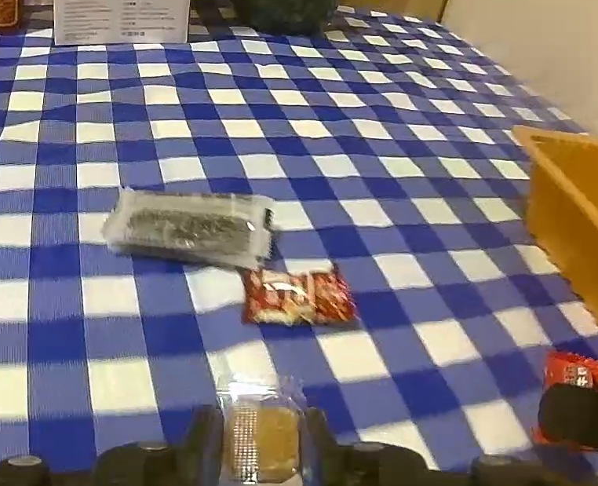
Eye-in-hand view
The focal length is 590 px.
does pixel (321, 151) sit closer to the lens than pixel (461, 355) does
Answer:
No.
Tell me how far into the scene pixel (311, 324) sits, measured from the camera. (in cm)
Answer:
28.8cm.
Which is at less depth: pixel (447, 283) or pixel (260, 153)?
Answer:
Pixel (447, 283).
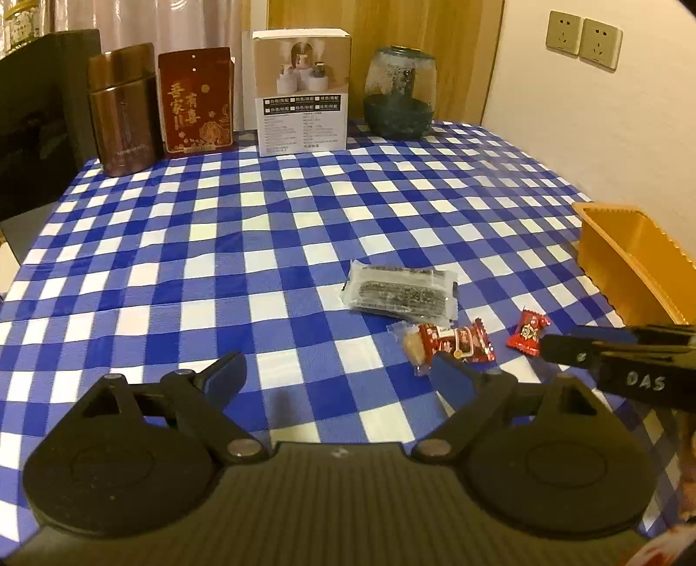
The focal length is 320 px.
Tell me how far into the scene pixel (385, 385) sits, measured from the camera. (in cm)
Answer:
20.1cm.
Which is at less depth: pixel (442, 246) or pixel (351, 315)?
Answer:
Pixel (351, 315).
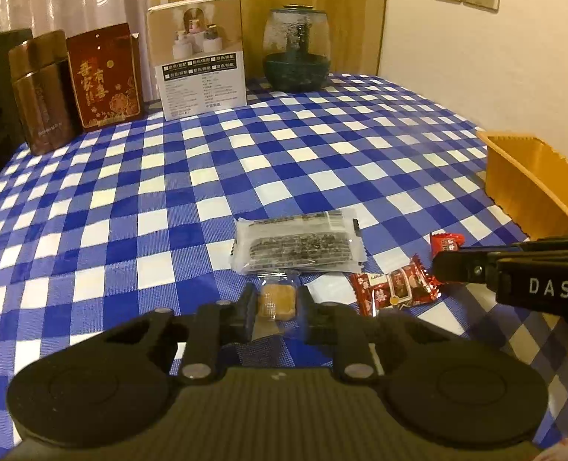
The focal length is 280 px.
Tell me how far into the scene pixel (379, 193) sits, measured from the camera. (in cm)
Answer:
25.0cm.
Which is at less depth: pixel (457, 122) or pixel (514, 223)?
Answer:
Pixel (514, 223).
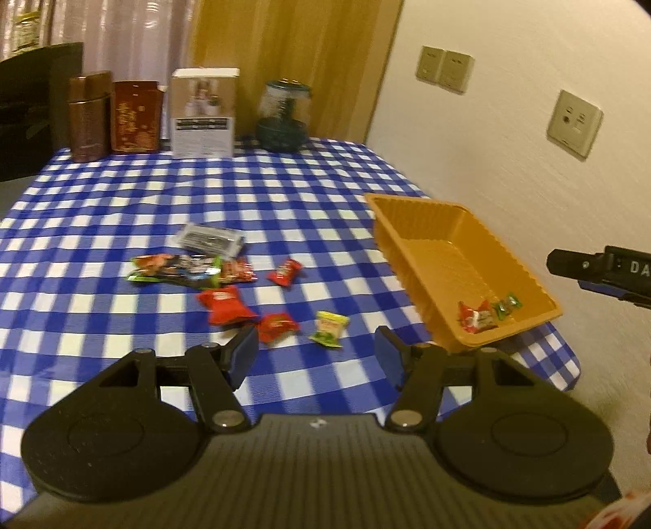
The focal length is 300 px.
Tell me how far into the scene pixel (264, 80) sits, measured from the camera. (in cm)
Answer:
65.0cm.
Which is at less depth: pixel (311, 412) or pixel (163, 276)?
Answer:
Pixel (311, 412).
